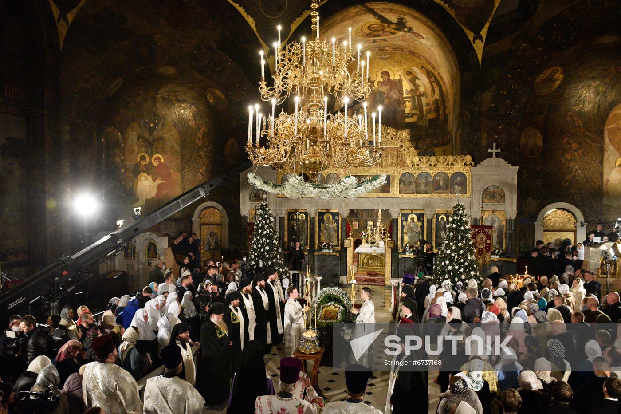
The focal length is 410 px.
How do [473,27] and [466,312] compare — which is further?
[473,27]

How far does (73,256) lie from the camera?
10.9 metres

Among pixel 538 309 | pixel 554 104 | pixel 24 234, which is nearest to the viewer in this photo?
pixel 538 309

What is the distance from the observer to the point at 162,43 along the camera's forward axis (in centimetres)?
1811

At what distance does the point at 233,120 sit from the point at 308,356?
48.6ft

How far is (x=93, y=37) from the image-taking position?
1620 cm

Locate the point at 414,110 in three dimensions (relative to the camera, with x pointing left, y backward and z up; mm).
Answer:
(-5902, -23547, 5462)

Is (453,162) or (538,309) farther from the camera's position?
(453,162)

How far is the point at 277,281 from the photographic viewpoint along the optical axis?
12.0 metres

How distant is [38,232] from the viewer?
15367mm

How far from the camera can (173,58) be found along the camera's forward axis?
19.0m

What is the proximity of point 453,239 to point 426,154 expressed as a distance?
33.3 feet

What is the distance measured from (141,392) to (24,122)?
41.6 ft

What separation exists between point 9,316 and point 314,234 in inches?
467

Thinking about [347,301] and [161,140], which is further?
[161,140]

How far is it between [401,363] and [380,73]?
1993 centimetres

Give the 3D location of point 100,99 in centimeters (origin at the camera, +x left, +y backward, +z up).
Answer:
(887, -1756, 454)

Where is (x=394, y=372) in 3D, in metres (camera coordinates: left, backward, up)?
(-1.37, -6.75, -2.68)

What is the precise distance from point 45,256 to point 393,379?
1429 centimetres

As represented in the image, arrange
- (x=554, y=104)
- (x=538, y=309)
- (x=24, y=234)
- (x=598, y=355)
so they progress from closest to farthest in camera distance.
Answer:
(x=598, y=355) → (x=538, y=309) → (x=24, y=234) → (x=554, y=104)

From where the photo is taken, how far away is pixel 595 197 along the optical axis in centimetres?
1797

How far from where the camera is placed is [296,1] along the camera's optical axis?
17781 mm

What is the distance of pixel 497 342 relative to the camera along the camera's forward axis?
7598 millimetres
